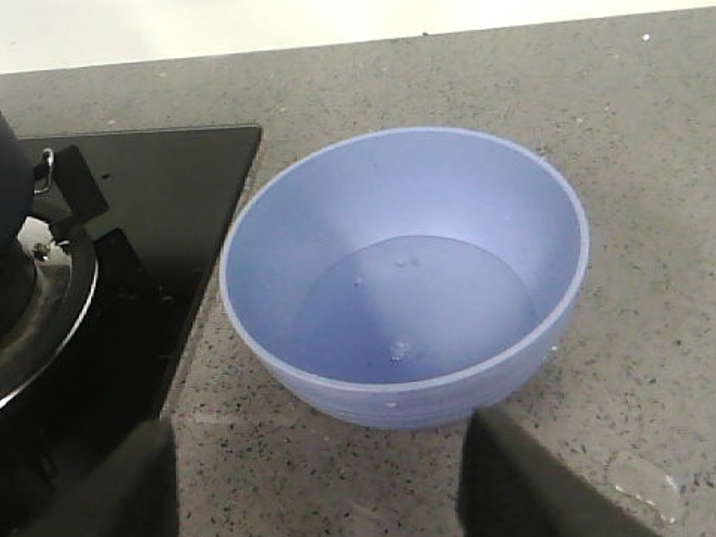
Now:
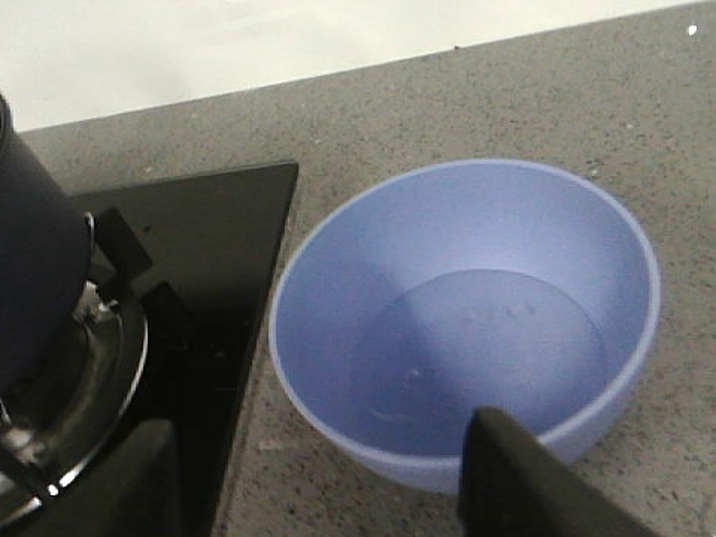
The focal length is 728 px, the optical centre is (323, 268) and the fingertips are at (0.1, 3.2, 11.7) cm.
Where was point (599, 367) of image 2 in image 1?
[525, 326]
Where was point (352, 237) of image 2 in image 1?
[308, 192]
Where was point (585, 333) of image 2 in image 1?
[517, 297]
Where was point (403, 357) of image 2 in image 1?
[346, 309]
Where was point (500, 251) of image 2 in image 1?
[447, 219]
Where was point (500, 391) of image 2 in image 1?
[433, 345]
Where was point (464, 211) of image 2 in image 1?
[417, 176]
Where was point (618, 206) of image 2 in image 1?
[561, 181]
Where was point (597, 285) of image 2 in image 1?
[533, 254]
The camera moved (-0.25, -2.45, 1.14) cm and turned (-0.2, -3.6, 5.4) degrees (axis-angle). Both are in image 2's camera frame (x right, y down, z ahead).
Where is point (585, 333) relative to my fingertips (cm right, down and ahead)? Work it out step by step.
In image 1: (517, 297)
Lens distortion: small
With the camera's turn undone = (517, 297) rotated by (0.2, 3.6, -5.4) degrees = (569, 274)
Parallax in y = 274 − 333 = -59 px
Pixels from centre = 274 − 268 = 6 px
Depth = (focal length × move down − pixels from centre × move ahead) ÷ parallax = (728 × (-2.45) − 6 × 1.14) ÷ (-59) = (-1783.6 − 6.84) ÷ (-59) = -1790.44 ÷ (-59) = 30.3 cm
Right of the camera = (x − centre x) × depth ÷ focal length = (585 − 323) × 30.3 ÷ 728 = 10.9 cm
Down from the camera = (y − centre y) × depth ÷ focal length = (333 − 268) × 30.3 ÷ 728 = 2.7 cm
Offset = (right, down, depth) − fingertips = (10.9, 2.7, 30.3) − (0.1, 3.2, 11.7) = (10.8, -0.5, 18.6) cm
Between the fingers? no
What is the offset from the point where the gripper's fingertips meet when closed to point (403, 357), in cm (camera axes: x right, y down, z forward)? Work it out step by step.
In image 1: (346, 309)
Lens distortion: small
With the camera's turn undone = (346, 309) rotated by (0.2, 3.6, -5.4) degrees = (396, 302)
Parallax in y = 302 − 357 = -55 px
Pixels from centre = 302 − 268 = 34 px
Depth = (focal length × move down − pixels from centre × move ahead) ÷ parallax = (728 × (-2.45) − 34 × 1.14) ÷ (-55) = (-1783.6 − 38.76) ÷ (-55) = -1822.36 ÷ (-55) = 33.1 cm
Right of the camera = (x − centre x) × depth ÷ focal length = (403 − 323) × 33.1 ÷ 728 = 3.6 cm
Down from the camera = (y − centre y) × depth ÷ focal length = (357 − 268) × 33.1 ÷ 728 = 4.0 cm
Offset = (right, down, depth) − fingertips = (3.6, 4.0, 33.1) − (0.1, 3.2, 11.7) = (3.5, 0.8, 21.4) cm
Between the fingers? no
